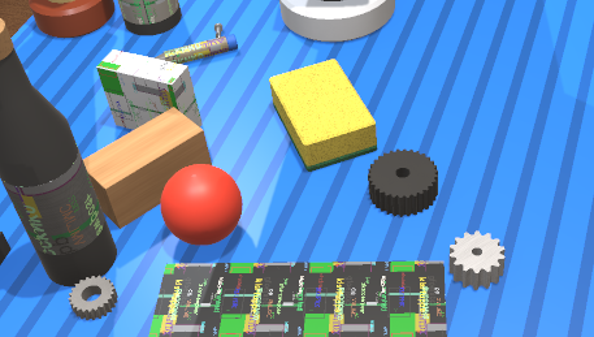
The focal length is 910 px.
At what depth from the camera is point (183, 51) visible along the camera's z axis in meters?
0.94

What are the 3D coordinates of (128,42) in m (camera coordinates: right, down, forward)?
(-0.181, -0.135, 0.984)

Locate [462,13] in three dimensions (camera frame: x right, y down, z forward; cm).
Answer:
(17.5, -16.4, 95.8)

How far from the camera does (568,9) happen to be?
0.94 meters

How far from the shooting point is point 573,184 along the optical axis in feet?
2.50

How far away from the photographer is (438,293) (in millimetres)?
652

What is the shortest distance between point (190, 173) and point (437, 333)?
0.776 feet

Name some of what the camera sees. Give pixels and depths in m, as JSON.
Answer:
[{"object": "gear", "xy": [403, 182], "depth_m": 0.754}, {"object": "marker", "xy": [200, 50], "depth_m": 0.938}, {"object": "bottle", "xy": [38, 160], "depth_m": 0.650}]

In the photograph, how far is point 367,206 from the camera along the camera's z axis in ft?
2.53

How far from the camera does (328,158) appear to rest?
80.4 centimetres

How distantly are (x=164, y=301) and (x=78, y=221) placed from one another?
0.09 metres

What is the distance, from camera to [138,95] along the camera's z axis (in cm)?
83.8

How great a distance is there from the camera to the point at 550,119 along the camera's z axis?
0.82 meters
